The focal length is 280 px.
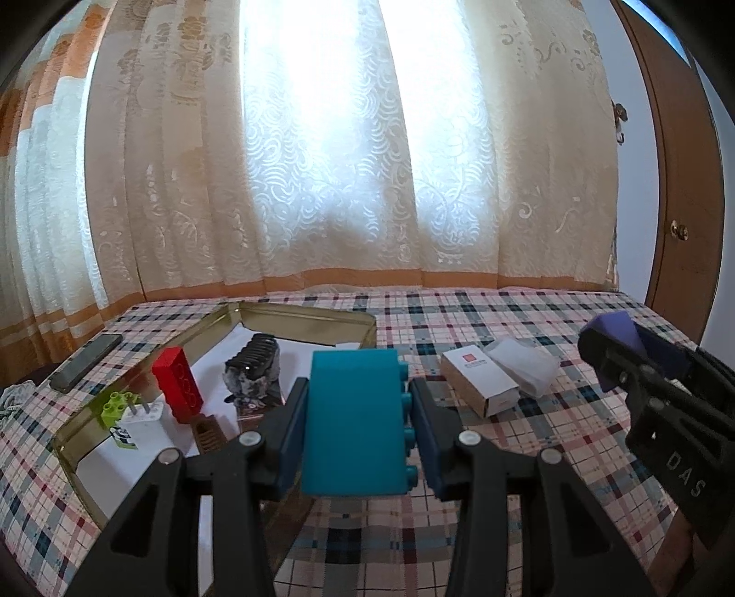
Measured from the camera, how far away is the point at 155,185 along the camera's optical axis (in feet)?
1.28

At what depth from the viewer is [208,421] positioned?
189 mm

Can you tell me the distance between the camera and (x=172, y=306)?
1.545ft

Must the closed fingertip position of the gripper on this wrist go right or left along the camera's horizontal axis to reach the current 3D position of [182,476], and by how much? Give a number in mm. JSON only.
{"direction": "left", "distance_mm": 50}

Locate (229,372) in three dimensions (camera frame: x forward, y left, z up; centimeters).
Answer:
(17.2, 8.8, -3.9)

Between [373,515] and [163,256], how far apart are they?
56.8cm

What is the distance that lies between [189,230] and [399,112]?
0.42 meters

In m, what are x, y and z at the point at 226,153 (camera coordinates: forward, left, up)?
(0.365, 0.217, 0.261)

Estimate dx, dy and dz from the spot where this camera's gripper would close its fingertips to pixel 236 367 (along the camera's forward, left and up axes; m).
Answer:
(0.044, 0.083, -0.001)

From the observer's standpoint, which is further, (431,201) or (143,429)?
(431,201)

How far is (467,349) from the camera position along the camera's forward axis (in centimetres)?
26.3

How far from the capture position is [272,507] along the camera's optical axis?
10.5 centimetres

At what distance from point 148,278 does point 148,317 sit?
0.353 ft

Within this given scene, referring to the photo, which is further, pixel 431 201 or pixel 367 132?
pixel 431 201

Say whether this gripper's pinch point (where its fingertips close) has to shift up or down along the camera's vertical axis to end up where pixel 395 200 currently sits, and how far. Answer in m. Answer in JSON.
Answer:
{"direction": "up", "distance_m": 0.212}

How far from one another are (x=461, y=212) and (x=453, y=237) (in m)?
0.05

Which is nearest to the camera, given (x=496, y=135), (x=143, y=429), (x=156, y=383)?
(x=143, y=429)

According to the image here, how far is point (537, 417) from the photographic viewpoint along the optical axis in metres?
0.20

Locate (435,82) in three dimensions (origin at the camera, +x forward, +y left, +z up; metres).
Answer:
(0.315, -0.118, 0.362)

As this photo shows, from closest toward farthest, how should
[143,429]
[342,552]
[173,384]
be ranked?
[342,552] → [143,429] → [173,384]

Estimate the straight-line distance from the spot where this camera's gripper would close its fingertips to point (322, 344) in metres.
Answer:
0.20

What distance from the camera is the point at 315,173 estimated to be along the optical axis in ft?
1.42

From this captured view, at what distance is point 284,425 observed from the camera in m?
0.08

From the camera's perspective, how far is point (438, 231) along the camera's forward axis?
17.42 inches

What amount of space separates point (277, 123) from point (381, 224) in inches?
9.54

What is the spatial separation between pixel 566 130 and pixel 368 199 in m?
0.40

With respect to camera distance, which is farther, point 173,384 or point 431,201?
point 431,201
